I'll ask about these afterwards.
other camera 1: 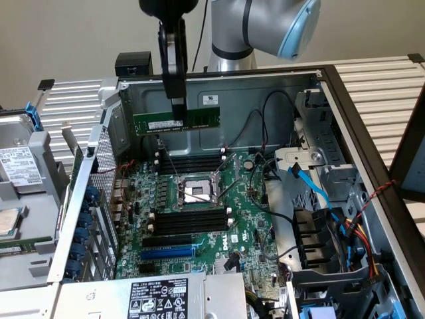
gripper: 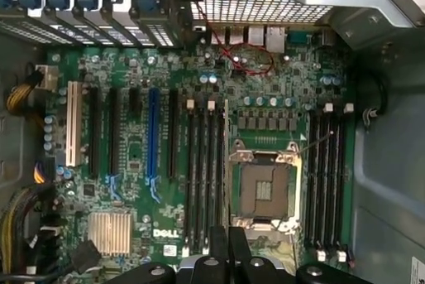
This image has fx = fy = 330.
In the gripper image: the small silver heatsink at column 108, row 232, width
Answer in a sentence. For the small silver heatsink at column 108, row 232, the width is 1.8 inches.
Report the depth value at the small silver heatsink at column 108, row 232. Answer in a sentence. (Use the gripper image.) The estimated depth of the small silver heatsink at column 108, row 232 from the camera is 13.3 inches.
